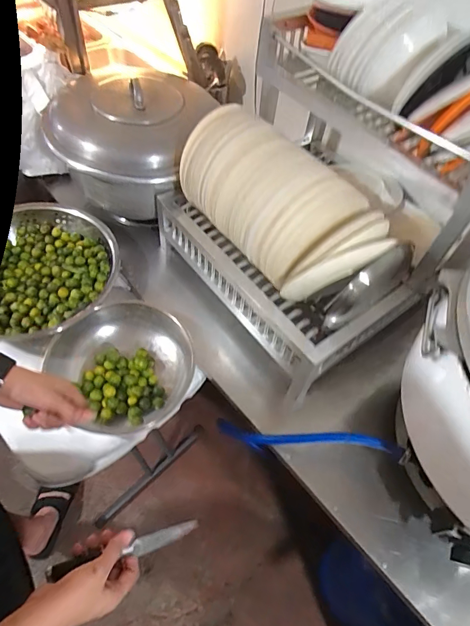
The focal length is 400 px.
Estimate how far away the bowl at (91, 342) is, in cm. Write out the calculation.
Opposite edges: (42, 367), (195, 367)
Real span ≈ 31.0 cm
Span in the image = 195 - 42 = 153 px
Depth = focal length × real span / span in the image = 400 × 31.0 / 153 = 81.0 cm
